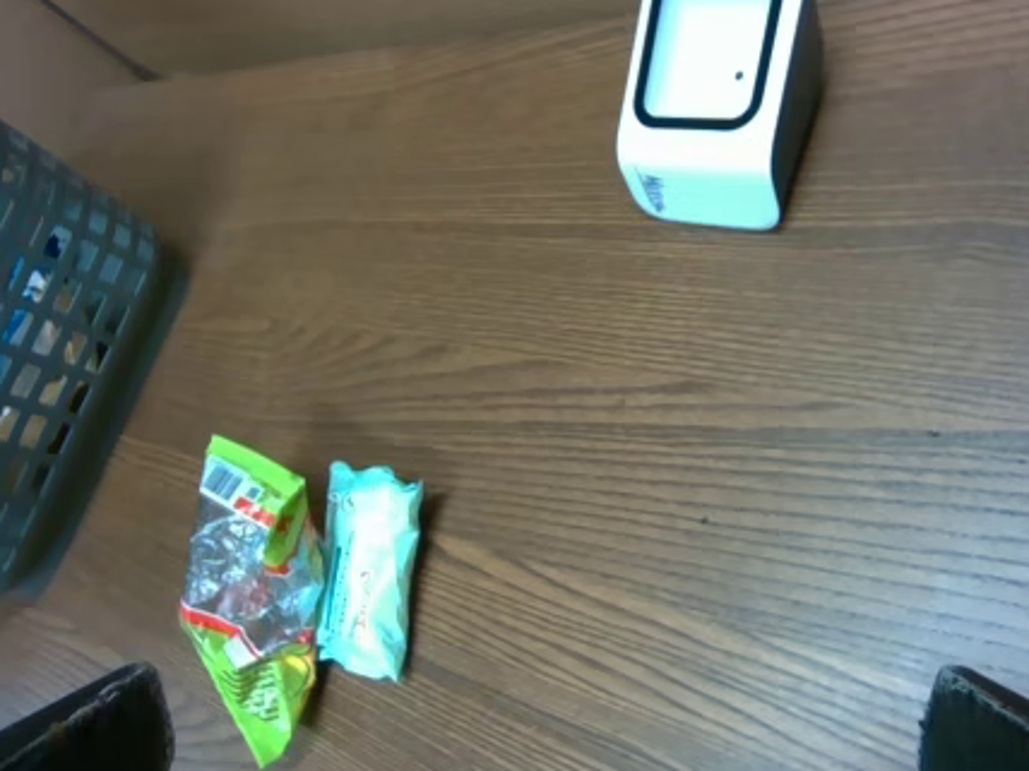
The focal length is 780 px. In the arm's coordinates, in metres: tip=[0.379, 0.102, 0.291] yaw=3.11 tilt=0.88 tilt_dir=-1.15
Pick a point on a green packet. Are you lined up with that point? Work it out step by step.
Green packet: pixel (251, 594)
Where the gripper would land if lowered vertically: (854, 698)
Error right in the image ≈ -0.325 m
Error up in the image ≈ 0.055 m
Image right, in the arm's axes = (cos(yaw), sin(yaw)) = (cos(3.11), sin(3.11)) = (-1.000, 0.032)
Image up, in the arm's axes = (-sin(yaw), cos(yaw)) = (-0.032, -1.000)
Move = error right × image right + error up × image up = -0.325 × (-1.000, 0.032) + 0.055 × (-0.032, -1.000) = (0.323, -0.065) m
New position = tip + move = (0.379, 0.102) + (0.323, -0.065) = (0.702, 0.037) m
Distance to move = √(0.323² + (-0.065)²) = 0.329 m
Lined up (within 0.02 m)? 0.329 ≥ 0.02, so no
